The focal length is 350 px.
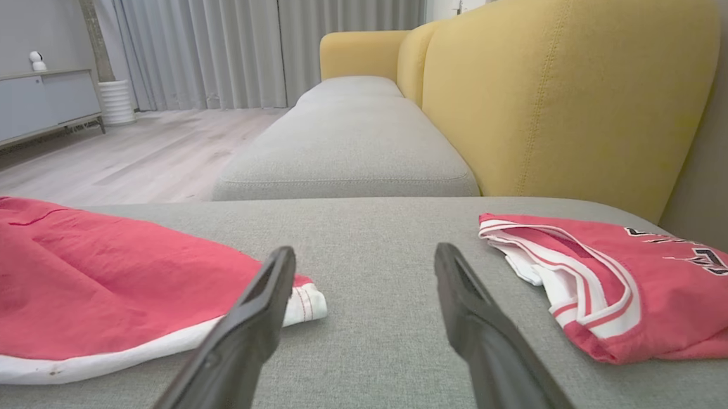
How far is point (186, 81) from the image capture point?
3645 mm

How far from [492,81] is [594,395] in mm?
646

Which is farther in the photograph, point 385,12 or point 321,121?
point 385,12

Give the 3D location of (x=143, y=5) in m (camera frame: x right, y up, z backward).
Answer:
(-2.112, 1.908, -3.346)

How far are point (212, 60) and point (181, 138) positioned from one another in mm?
1426

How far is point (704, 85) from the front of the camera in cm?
53.7

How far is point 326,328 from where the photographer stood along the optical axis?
245 mm

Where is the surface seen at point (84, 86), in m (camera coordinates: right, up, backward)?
(-2.113, 0.899, -2.601)

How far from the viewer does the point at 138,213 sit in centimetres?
45.3

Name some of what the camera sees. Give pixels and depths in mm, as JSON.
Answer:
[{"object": "garment", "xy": [64, 285], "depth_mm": 246}]

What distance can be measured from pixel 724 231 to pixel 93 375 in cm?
82.5

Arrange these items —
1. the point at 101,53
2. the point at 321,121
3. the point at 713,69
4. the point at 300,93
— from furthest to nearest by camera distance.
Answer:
1. the point at 300,93
2. the point at 101,53
3. the point at 321,121
4. the point at 713,69

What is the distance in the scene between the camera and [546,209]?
458 mm

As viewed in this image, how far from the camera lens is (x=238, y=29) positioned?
3.475 m

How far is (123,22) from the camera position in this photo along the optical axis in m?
3.382

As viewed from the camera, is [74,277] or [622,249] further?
[622,249]

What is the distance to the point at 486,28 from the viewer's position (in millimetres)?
788

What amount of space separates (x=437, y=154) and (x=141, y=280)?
2.085ft
